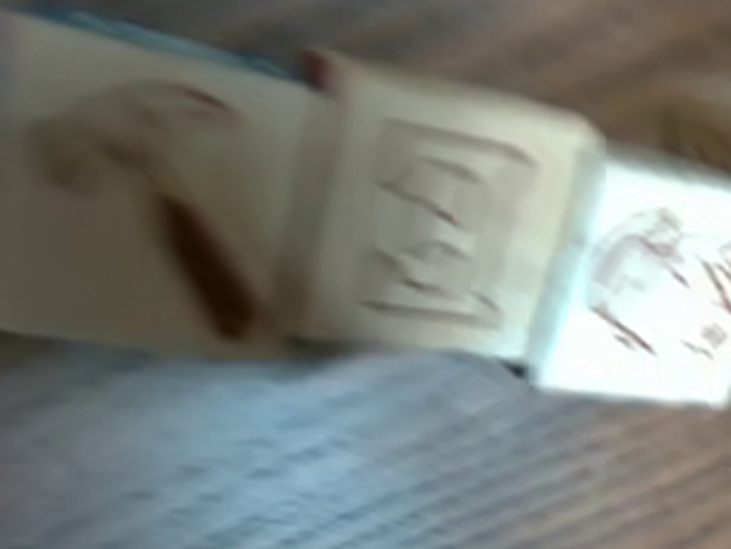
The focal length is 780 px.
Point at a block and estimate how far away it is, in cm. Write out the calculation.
Pixel: (679, 246)
Edge pixels: (627, 395), (705, 170)
Apparent size = sqrt((705 - 627)^2 + (395 - 170)^2) = 238 px
Physical size: about 3.0 cm
Depth = focal length * physical size / apparent size = 780 * 3.0 / 238 = 9.8 cm
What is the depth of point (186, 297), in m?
0.08
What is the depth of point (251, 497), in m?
0.13
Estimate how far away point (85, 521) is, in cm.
11.9
